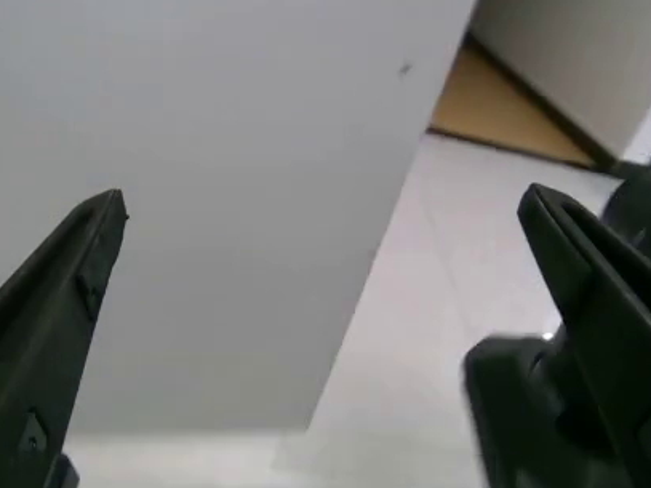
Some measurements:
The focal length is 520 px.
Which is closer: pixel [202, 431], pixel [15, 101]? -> pixel [15, 101]
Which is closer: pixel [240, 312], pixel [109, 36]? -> pixel [109, 36]
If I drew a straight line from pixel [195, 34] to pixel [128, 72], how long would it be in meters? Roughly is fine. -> 0.06
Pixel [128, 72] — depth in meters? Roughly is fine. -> 0.37
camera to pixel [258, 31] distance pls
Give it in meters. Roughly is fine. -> 0.38
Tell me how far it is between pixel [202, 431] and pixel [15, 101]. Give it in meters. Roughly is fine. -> 0.41
